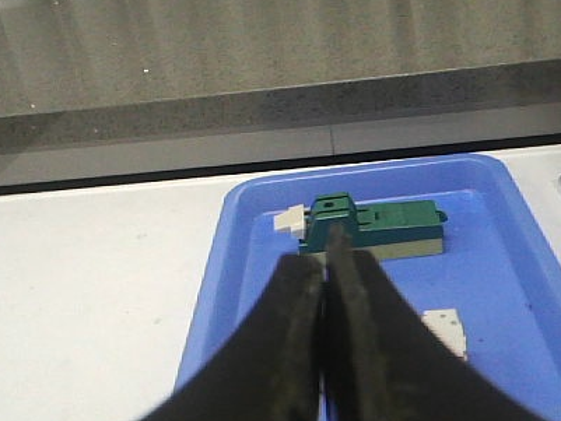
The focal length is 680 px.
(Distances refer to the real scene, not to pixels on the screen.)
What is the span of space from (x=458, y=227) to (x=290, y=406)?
0.537 m

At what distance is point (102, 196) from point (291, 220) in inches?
10.97

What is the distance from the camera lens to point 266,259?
596 millimetres

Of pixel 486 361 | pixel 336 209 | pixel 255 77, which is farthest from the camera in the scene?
pixel 255 77

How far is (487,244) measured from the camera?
22.15 inches

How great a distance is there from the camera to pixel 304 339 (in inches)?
3.61

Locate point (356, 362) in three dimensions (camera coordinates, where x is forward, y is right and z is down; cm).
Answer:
(8.5, 0.9, 1.8)

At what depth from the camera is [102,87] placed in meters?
0.785

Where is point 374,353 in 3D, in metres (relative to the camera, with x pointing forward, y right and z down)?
(0.083, 0.011, 0.017)

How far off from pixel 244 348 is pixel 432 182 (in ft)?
1.902

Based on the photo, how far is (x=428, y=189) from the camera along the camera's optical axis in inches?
25.50

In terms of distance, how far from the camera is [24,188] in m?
0.802

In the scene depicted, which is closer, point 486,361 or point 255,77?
point 486,361

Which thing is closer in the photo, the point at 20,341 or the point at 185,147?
the point at 20,341

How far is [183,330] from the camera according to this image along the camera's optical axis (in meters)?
0.538

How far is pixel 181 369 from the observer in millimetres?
460

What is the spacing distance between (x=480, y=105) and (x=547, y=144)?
0.285 ft

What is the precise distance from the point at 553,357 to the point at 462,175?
0.233m

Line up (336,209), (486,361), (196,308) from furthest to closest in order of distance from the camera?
(336,209) → (196,308) → (486,361)

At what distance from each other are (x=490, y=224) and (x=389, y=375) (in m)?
0.534

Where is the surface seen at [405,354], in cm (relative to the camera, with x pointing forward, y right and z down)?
(8.2, 1.5, 1.7)

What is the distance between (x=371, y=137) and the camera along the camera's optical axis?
72.3cm

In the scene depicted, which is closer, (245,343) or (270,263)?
(245,343)
